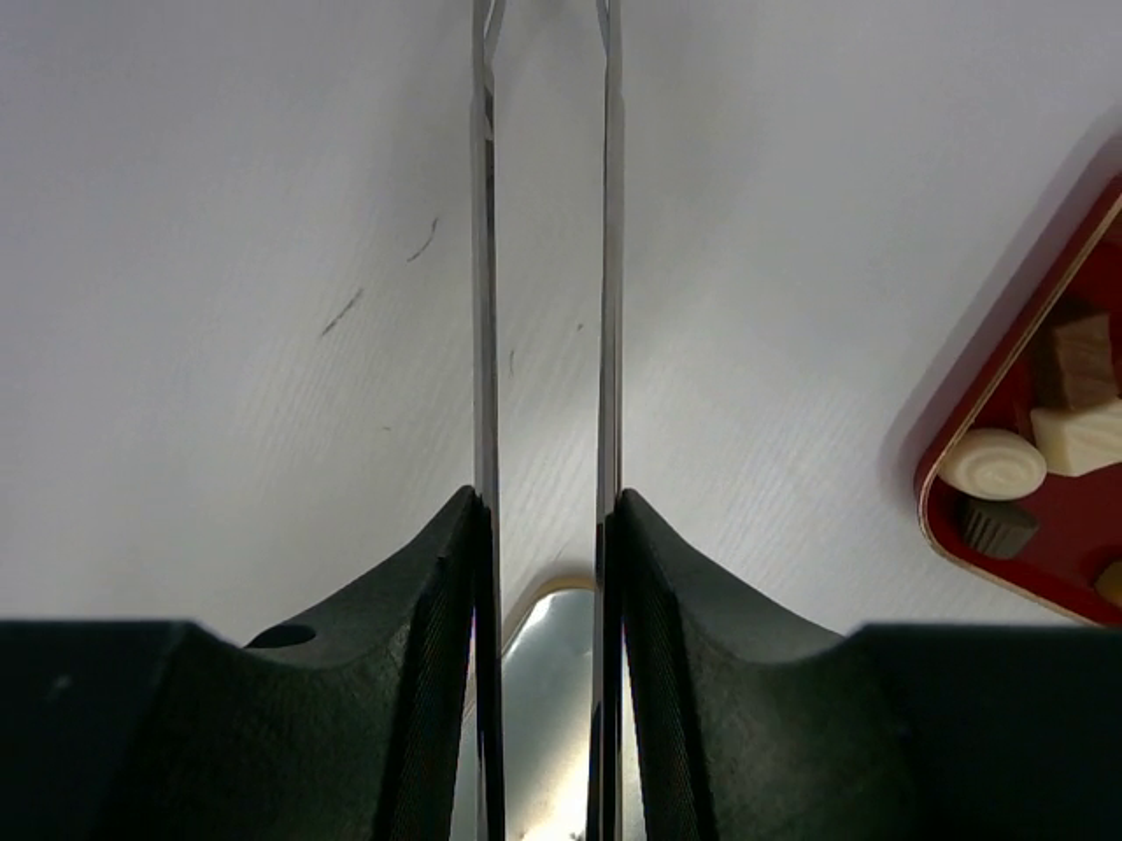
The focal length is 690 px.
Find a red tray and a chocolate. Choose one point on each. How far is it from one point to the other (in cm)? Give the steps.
Red tray: at (1077, 542), depth: about 27.5 cm
Chocolate: at (1073, 363), depth: about 23.8 cm
Difference in the image plane: about 7.5 cm
Depth difference = 27.5 - 23.8 = 3.7 cm
Straight-line distance = sqrt(difference in the image plane^2 + depth difference^2) = sqrt(7.5^2 + 3.7^2) = 8.4 cm
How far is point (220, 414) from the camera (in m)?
0.27
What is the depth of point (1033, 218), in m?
0.24
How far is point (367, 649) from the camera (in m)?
0.07
